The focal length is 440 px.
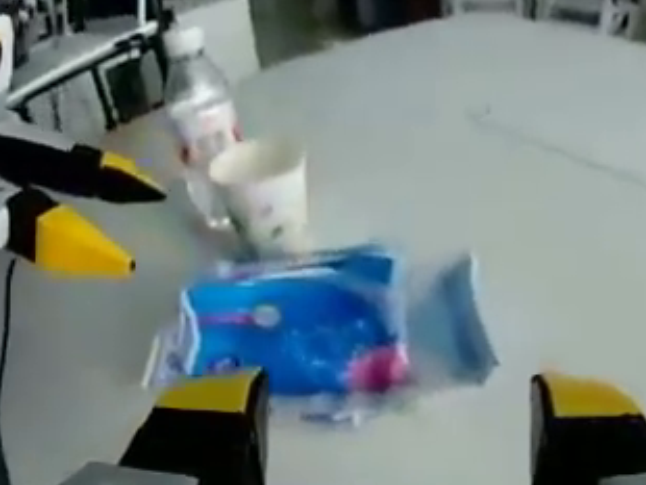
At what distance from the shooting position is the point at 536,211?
1.127 ft

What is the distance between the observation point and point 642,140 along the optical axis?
1.324ft

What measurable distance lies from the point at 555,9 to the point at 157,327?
2.820 m

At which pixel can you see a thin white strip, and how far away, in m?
[588,159], 0.392 m

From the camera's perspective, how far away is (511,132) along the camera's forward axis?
0.459 meters

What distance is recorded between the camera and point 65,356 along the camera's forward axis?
29.5 centimetres

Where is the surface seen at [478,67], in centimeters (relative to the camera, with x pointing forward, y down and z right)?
(64.6, -28.4, 25.0)

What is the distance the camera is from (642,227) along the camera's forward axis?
0.300 meters

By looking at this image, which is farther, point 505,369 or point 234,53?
point 234,53

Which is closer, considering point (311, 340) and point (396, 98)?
point (311, 340)

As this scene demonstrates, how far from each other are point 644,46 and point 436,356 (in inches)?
35.31

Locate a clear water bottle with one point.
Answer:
[203,123]

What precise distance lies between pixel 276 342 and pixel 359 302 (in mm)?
56

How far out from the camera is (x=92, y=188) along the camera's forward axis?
24.4 cm

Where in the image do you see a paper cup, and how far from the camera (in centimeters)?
[259,190], 29.4 centimeters

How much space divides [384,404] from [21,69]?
75.8cm

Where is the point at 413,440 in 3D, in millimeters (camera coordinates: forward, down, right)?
(217, 108, 45)

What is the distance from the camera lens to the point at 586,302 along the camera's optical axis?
0.851 ft

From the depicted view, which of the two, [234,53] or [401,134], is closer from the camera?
[401,134]

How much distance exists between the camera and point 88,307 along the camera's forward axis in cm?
33.6
